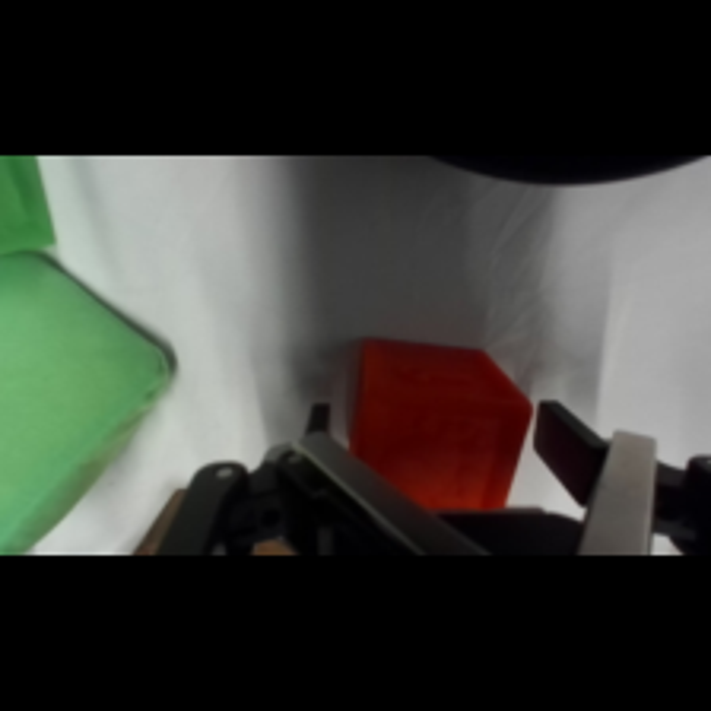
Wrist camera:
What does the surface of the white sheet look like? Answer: It is mostly smooth with some faint creases and wrinkles.
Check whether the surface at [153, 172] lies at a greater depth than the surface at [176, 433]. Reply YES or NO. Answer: NO
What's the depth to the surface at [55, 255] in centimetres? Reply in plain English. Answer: The z-distance from the camera to the surface at [55, 255] is 15.6 cm.
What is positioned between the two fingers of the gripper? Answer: A red block is between the gripper's two fingers.
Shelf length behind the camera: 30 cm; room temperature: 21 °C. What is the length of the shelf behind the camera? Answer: The shelf behind the camera is 30 cm long.
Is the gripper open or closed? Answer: It is open.
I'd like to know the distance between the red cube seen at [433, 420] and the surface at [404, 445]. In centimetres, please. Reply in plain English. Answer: The Euclidean distance from the red cube seen at [433, 420] to the surface at [404, 445] measures 1.4 cm.
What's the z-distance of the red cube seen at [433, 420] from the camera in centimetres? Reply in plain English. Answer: Along the camera's viewing axis, the red cube seen at [433, 420] is 13.2 cm out.
